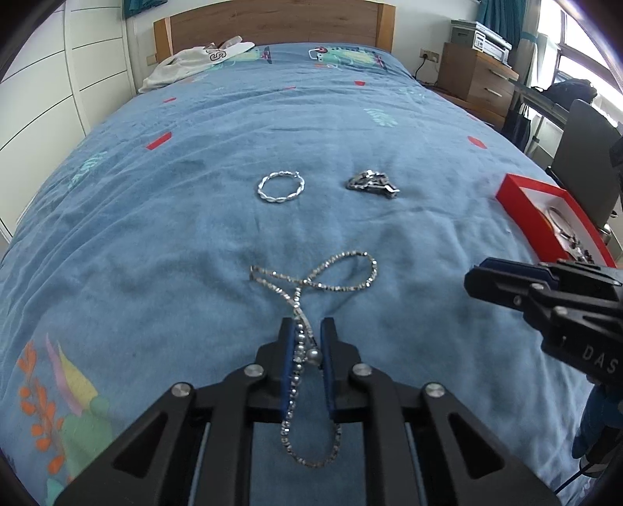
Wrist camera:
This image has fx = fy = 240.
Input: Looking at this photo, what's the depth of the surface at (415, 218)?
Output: Somewhere near 17.6 cm.
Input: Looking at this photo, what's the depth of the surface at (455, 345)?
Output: Somewhere near 11.7 cm.
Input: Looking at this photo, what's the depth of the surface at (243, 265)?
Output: Somewhere near 14.8 cm.
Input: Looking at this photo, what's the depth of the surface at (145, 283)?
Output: Somewhere near 13.7 cm.
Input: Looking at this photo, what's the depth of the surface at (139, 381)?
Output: Somewhere near 10.1 cm.
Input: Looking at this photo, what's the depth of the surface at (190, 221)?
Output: Somewhere near 16.8 cm.
